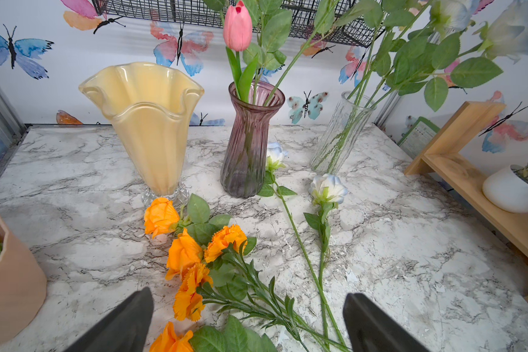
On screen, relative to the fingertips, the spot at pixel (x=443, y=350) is lower.
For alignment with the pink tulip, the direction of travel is left.
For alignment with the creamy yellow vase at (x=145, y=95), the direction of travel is left.
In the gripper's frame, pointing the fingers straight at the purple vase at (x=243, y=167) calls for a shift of 0.3in to the left and 2.9in down.
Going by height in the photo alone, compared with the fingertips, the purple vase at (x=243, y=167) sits higher.
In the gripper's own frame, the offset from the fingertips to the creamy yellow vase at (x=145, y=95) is 6.5in to the left, 2.2in up and 11.7in forward.
